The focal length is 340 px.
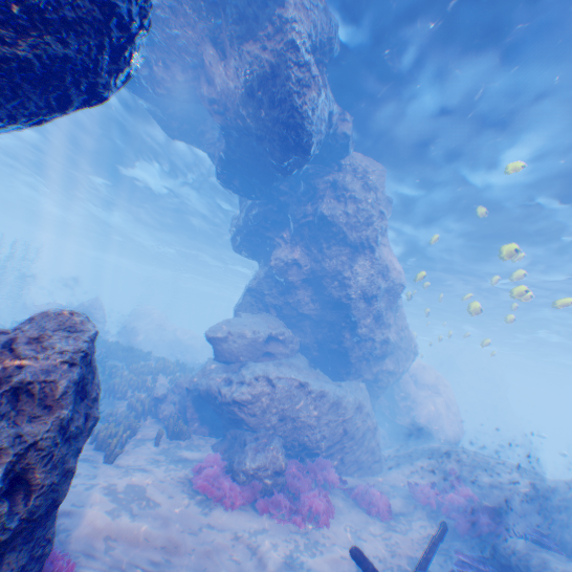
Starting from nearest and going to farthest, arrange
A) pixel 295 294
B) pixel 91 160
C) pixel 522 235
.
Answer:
pixel 295 294 < pixel 522 235 < pixel 91 160

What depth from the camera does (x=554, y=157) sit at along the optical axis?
444 inches

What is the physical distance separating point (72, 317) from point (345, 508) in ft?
33.8

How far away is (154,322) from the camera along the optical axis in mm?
34111

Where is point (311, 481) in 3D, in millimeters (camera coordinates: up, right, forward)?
(-6680, 893, 11186)

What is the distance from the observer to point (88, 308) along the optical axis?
84.3 feet

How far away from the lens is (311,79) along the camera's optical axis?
841 cm

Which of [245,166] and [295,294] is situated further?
[295,294]

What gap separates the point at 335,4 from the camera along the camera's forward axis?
8.83 m

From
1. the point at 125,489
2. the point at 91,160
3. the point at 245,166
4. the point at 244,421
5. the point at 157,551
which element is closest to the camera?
the point at 157,551

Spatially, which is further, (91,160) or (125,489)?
(91,160)

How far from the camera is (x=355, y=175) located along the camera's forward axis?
43.5 feet

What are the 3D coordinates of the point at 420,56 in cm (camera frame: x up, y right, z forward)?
(638, 377, 940)

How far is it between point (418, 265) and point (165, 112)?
1830 cm

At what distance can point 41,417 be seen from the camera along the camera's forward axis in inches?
135

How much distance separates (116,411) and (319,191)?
1141 cm

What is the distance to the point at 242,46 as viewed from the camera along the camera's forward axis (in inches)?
324

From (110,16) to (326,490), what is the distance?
12559 mm

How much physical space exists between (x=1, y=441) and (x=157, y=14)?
366 inches

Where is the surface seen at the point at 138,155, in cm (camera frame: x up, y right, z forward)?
(745, -841, 1992)

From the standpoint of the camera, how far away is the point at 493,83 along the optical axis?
9.48m

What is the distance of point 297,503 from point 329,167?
38.3 ft

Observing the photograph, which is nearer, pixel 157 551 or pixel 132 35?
pixel 132 35
